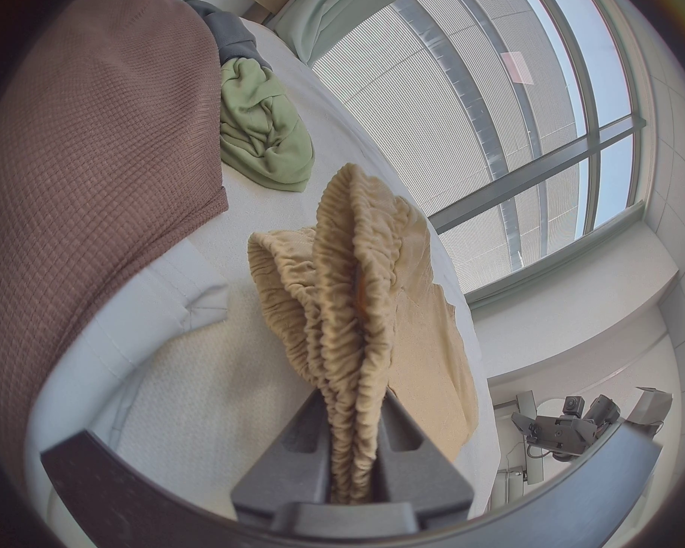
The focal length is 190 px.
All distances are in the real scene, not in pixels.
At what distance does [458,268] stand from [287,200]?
1855mm

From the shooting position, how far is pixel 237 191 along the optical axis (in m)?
0.109

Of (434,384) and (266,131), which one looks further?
(434,384)

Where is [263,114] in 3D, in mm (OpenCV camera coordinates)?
(-58, -116, 111)

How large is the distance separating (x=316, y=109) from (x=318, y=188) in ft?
0.828

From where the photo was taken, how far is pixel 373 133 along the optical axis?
0.944 metres

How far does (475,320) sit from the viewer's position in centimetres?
171.8

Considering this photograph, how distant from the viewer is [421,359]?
17.5 cm

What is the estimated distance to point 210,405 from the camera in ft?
0.188

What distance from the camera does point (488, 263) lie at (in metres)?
1.530

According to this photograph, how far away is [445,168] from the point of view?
1.079 meters

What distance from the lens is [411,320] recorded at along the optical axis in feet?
0.616

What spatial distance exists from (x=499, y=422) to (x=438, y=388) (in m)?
2.515

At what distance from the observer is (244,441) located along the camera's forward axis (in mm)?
59

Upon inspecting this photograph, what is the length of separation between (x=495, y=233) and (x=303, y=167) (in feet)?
5.747

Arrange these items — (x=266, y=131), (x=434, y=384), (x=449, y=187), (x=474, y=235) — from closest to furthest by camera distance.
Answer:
(x=266, y=131) → (x=434, y=384) → (x=449, y=187) → (x=474, y=235)

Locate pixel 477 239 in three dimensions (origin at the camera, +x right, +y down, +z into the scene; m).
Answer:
(1.104, -0.285, 1.379)

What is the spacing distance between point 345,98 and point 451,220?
1.043 metres

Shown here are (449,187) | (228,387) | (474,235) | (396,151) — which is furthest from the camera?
(474,235)

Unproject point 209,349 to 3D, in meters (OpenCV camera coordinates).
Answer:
(-0.054, 0.030, 0.067)

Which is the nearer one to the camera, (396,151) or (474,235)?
(396,151)

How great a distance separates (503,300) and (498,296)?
0.270ft

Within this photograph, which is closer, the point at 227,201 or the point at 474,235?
the point at 227,201
